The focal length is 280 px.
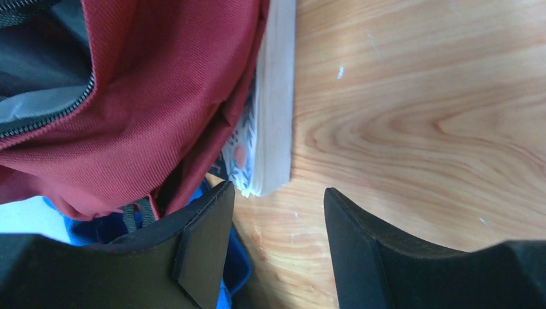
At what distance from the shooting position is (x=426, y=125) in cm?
13.4

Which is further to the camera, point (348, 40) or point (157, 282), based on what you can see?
point (348, 40)

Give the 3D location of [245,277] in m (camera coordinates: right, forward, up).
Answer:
(-0.028, 0.242, -0.105)

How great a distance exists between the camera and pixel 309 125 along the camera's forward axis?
179 millimetres

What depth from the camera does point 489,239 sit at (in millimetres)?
127

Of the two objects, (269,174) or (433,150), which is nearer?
(433,150)

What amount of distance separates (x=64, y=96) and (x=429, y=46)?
15.8 cm

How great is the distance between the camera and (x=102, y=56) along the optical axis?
98 mm

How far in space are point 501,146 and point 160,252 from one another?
13.5 cm

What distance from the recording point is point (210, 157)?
0.153 metres

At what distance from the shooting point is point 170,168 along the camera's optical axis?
0.426ft

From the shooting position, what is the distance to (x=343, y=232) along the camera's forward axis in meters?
0.102

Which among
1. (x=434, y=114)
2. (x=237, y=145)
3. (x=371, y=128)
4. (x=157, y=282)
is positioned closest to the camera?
(x=157, y=282)

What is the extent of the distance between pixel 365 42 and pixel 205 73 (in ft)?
0.276

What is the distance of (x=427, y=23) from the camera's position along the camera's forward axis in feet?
0.406

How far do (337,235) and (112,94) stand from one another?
0.355 ft

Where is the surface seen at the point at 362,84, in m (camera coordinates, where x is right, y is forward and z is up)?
(0.046, 0.150, 0.039)

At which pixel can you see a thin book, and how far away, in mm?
(277, 96), 169 mm
